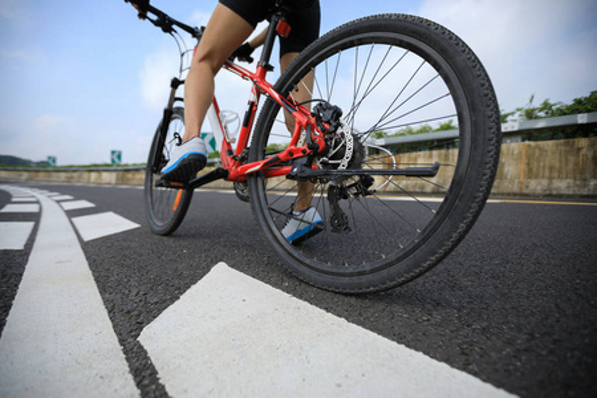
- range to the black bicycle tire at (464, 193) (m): 0.719
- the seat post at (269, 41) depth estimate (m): 1.145
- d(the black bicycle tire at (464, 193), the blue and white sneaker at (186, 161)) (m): 0.903
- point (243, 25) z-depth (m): 1.149
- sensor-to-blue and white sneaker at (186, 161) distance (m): 1.194
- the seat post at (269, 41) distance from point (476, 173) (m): 0.806
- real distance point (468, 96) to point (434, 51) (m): 0.144
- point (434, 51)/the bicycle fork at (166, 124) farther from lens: bicycle fork at (166, 124)
